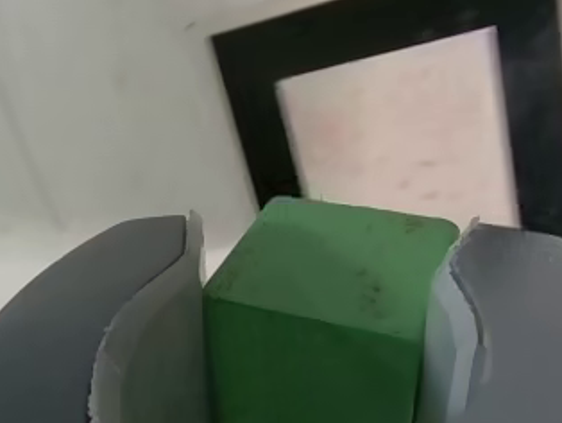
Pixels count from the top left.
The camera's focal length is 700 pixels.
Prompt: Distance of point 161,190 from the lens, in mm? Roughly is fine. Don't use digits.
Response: Two hundred forty-three millimetres.

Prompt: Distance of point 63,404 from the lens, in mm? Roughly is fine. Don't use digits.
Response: Seventy-five millimetres.

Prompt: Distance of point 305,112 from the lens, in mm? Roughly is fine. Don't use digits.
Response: Two hundred twenty-three millimetres.

